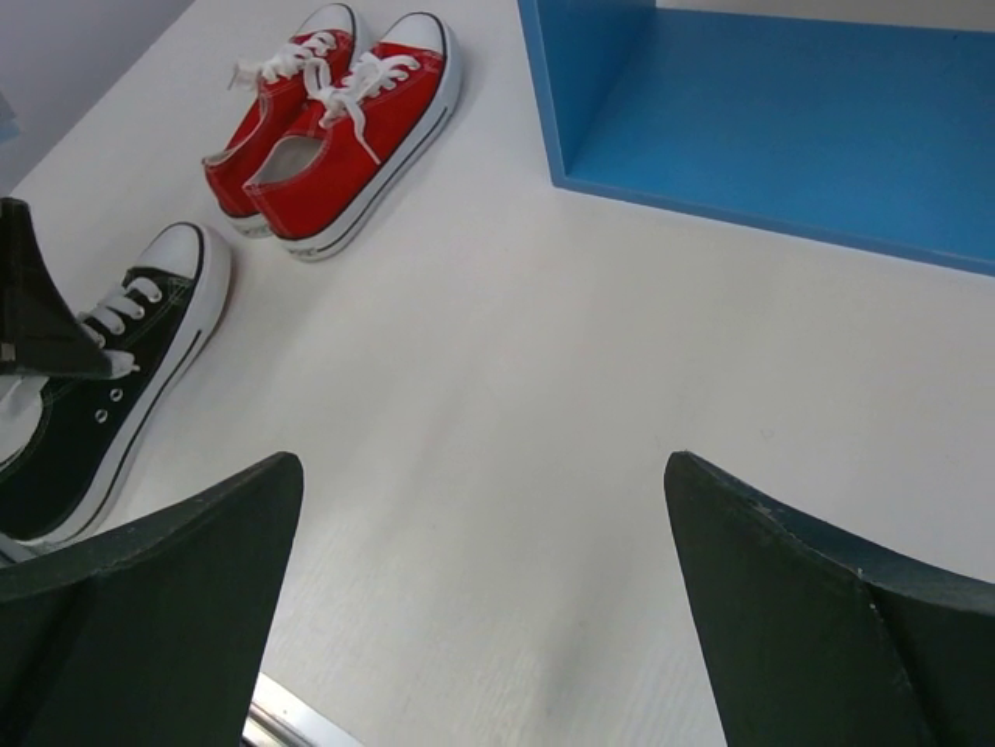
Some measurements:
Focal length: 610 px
To be in line with the red shoe at <364, 128>, the fingertips should slide ten centimetres to the left.
For the fingers to line up with the black shoe at <70, 431>, the hand should shift twenty-seven centimetres to the left.
The estimated depth of the black shoe at <70, 431> from the camera is thirty-nine centimetres.
